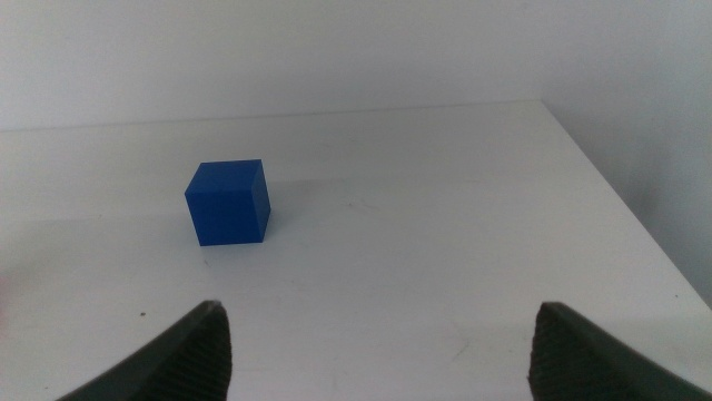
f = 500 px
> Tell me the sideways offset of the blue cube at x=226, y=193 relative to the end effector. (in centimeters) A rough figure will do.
Left: 11 cm.
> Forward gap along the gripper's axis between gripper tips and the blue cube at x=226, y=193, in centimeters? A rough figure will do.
26 cm.
